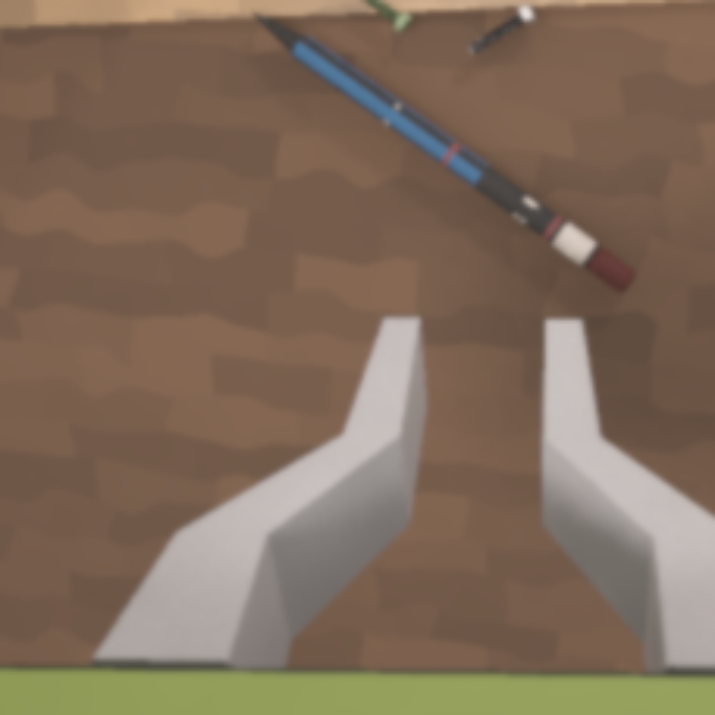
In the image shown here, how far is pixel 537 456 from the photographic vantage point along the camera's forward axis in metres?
0.356

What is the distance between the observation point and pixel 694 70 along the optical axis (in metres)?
0.315

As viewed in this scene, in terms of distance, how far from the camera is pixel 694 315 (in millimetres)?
332

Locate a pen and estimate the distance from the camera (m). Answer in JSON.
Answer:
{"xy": [453, 155], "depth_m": 0.330}

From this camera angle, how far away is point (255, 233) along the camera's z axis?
1.199 feet

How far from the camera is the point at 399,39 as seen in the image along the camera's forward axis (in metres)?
0.338

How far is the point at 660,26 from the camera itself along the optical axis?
315 mm

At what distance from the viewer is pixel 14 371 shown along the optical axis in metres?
0.400
